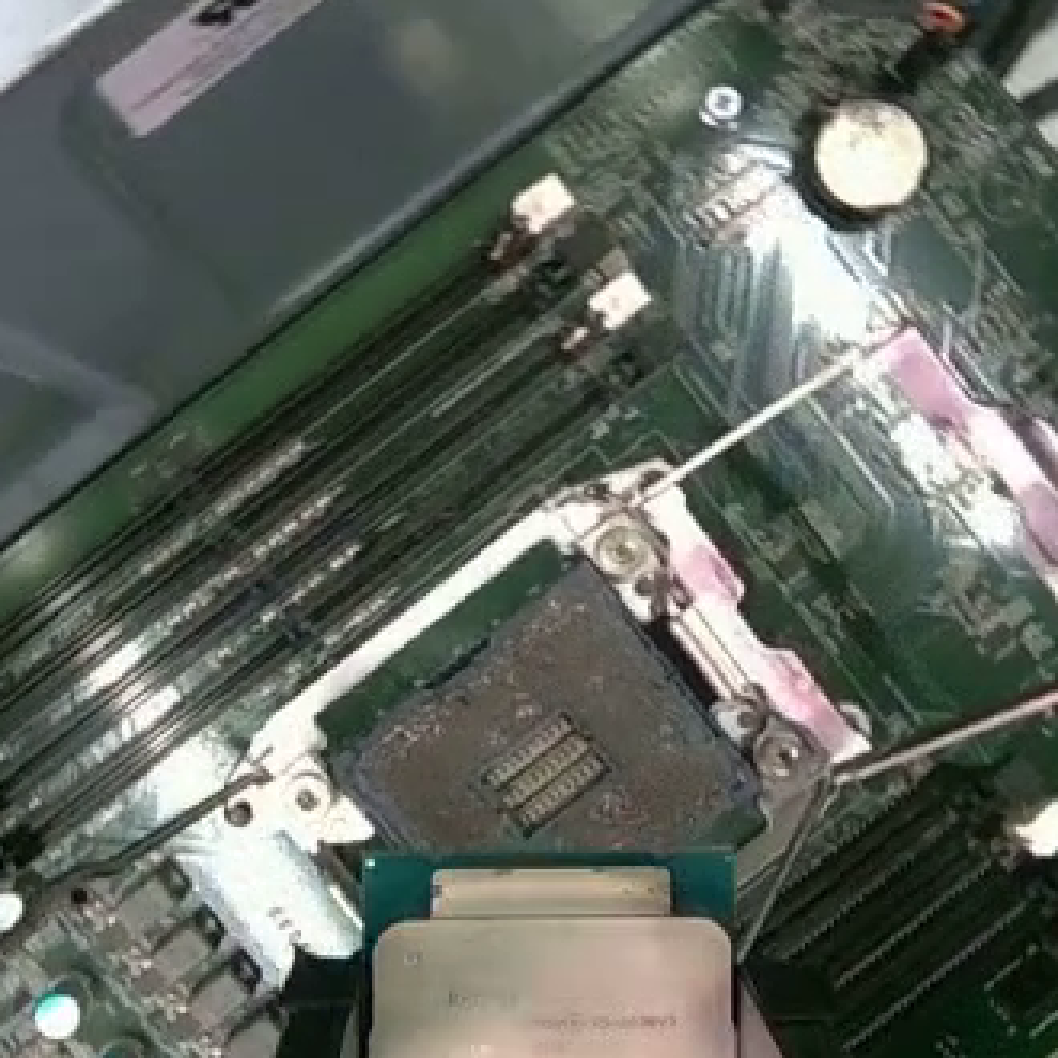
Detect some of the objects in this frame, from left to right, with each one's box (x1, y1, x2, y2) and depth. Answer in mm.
1. black RAM slot: [3, 391, 609, 862]; 227 mm
2. black RAM slot: [766, 802, 968, 959]; 227 mm
3. black RAM slot: [789, 779, 952, 898]; 227 mm
4. black RAM slot: [827, 859, 1003, 991]; 227 mm
5. black RAM slot: [840, 878, 1026, 1013]; 226 mm
6. black RAM slot: [843, 901, 1042, 1052]; 226 mm

